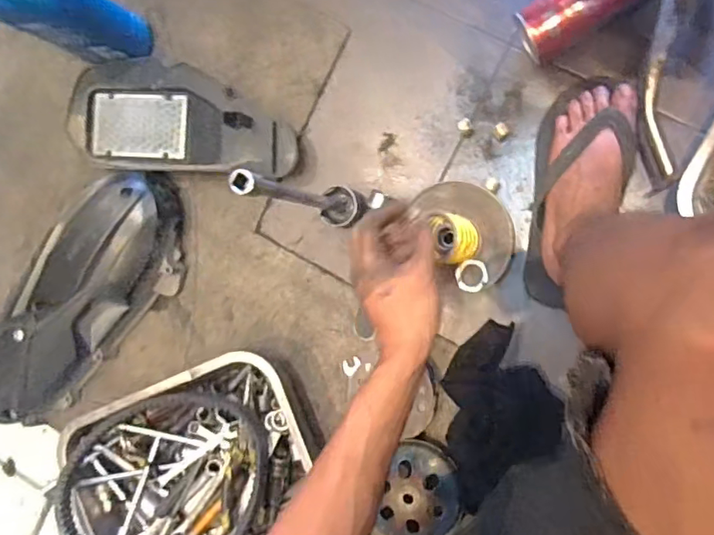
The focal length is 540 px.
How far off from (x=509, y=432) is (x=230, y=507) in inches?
15.00

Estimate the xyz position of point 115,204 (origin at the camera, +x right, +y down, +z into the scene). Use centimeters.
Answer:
(-32.1, -8.5, 81.3)

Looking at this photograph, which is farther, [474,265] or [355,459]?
[474,265]

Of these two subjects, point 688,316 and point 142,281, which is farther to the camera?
point 142,281

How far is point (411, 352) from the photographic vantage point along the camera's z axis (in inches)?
17.50

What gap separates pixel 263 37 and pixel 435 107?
27.5 centimetres

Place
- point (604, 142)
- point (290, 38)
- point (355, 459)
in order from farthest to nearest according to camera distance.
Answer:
point (290, 38) > point (604, 142) > point (355, 459)

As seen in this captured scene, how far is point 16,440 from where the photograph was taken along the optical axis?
3.169ft

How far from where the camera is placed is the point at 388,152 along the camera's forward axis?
2.437ft

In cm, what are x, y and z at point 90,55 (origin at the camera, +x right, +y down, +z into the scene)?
(-36.3, -29.7, 83.8)

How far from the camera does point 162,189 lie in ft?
2.670

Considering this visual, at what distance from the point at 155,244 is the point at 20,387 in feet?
1.000

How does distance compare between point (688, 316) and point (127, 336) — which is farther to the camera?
point (127, 336)

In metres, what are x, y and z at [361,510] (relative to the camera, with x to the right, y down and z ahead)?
(0.007, 0.192, 0.424)

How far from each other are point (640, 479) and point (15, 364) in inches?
35.76

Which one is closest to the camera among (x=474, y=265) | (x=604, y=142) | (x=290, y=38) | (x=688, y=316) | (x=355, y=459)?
(x=688, y=316)

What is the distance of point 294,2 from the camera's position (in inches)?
31.00

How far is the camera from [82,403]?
880 millimetres

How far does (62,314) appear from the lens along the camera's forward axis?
2.799 feet

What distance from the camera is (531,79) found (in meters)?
0.672

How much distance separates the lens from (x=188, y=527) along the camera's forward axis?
2.597ft

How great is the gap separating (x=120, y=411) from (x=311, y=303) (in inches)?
12.13

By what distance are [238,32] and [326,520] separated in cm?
68.3
